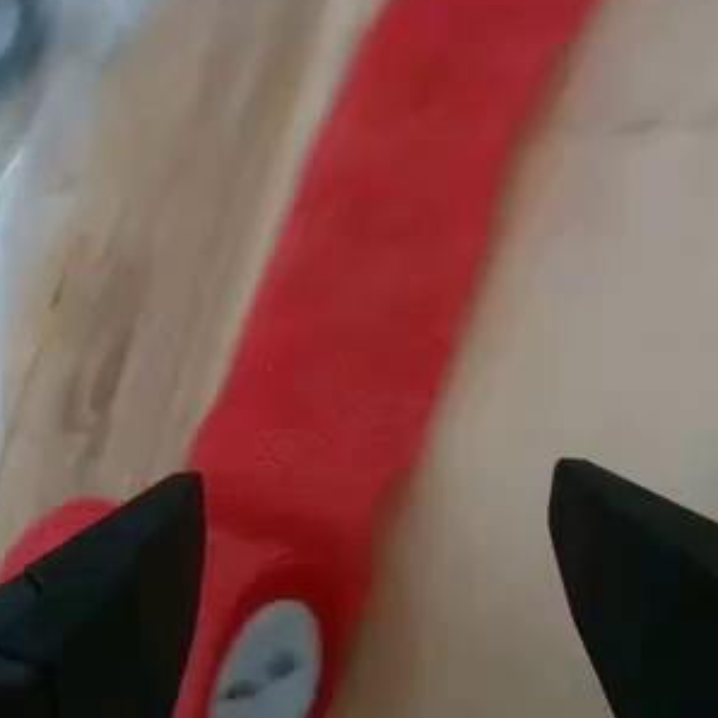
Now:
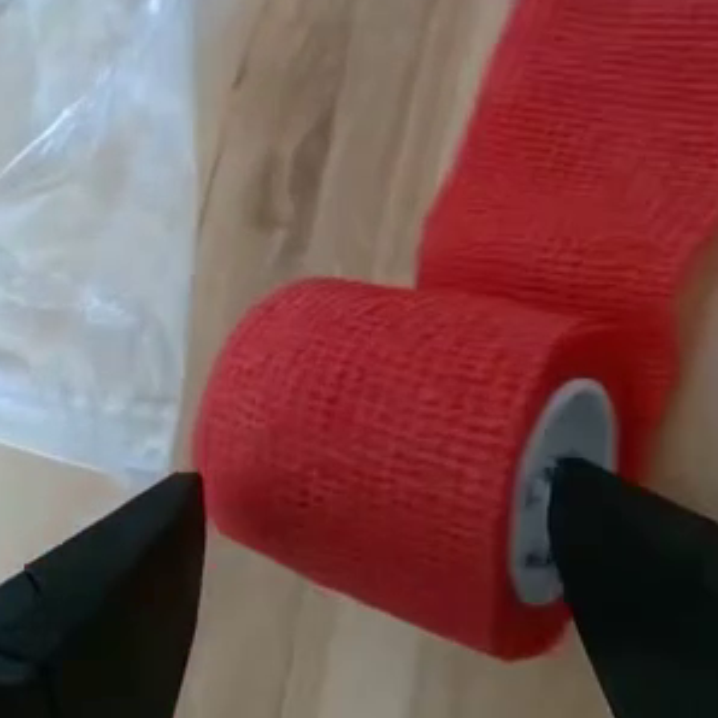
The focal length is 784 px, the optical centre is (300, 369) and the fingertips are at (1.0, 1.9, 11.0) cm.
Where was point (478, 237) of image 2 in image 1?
[230, 461]
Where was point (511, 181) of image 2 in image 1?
[257, 418]
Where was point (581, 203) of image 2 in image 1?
[305, 442]
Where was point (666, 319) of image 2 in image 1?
[360, 553]
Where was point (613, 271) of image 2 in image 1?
[324, 505]
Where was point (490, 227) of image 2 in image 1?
[239, 455]
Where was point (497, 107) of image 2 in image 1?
[251, 354]
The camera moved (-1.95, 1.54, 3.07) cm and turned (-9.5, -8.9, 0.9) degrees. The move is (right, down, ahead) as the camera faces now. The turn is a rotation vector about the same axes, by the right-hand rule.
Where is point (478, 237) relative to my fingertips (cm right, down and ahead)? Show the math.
Same point in image 1: (230, 461)
Lens distortion: small
Without the rotation = (230, 461) rotated by (9.5, 8.9, -0.9) degrees = (353, 330)
Parallax in x = 353 - 478 = -125 px
Pixels from centre = 353 - 300 = 53 px
Depth = (focal length * move right - pixels from centre * move ahead) / parallax = (784 * (-1.95) - 53 * 3.07) / (-125) = (-1528.8 - 162.71) / (-125) = -1691.51 / (-125) = 13.5 cm
Right of the camera = (x - centre x) * depth / focal length = (478 - 300) * 13.5 / 784 = 3.1 cm
Down from the camera = (y - centre y) * depth / focal length = (237 - 369) * 13.5 / 784 = -2.3 cm
Offset = (right, down, depth) - fingertips = (3.1, -2.3, 13.5) - (1.0, 1.9, 11.0) = (2.1, -4.2, 2.5) cm
Between the fingers? no
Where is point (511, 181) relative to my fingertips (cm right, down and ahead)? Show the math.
Same point in image 1: (257, 418)
Lens distortion: small
Without the rotation = (257, 418) rotated by (9.5, 8.9, -0.9) degrees = (379, 287)
Parallax in x = 379 - 511 = -132 px
Pixels from centre = 379 - 300 = 79 px
Depth = (focal length * move right - pixels from centre * move ahead) / parallax = (784 * (-1.95) - 79 * 3.07) / (-132) = (-1528.8 - 242.53) / (-132) = -1771.33 / (-132) = 13.4 cm
Right of the camera = (x - centre x) * depth / focal length = (511 - 300) * 13.4 / 784 = 3.6 cm
Down from the camera = (y - centre y) * depth / focal length = (181 - 369) * 13.4 / 784 = -3.2 cm
Offset = (right, down, depth) - fingertips = (3.6, -3.2, 13.4) - (1.0, 1.9, 11.0) = (2.6, -5.1, 2.4) cm
Between the fingers? no
